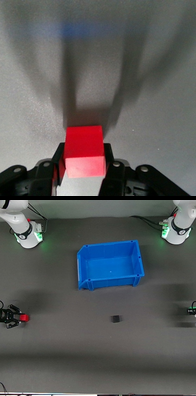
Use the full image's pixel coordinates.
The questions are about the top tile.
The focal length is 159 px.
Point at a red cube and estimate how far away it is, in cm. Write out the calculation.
Pixel: (83, 150)
Edge pixels: (82, 126), (85, 177)
Size in the image = sqrt((85 - 82)^2 + (177 - 126)^2) = 51 px
Actual size ≈ 4.6 cm
Distance = focal length * actual size / size in the image = 159 * 4.6 / 51 = 14.3 cm
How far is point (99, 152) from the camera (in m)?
0.132
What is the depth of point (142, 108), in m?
0.149
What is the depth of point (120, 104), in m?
0.144
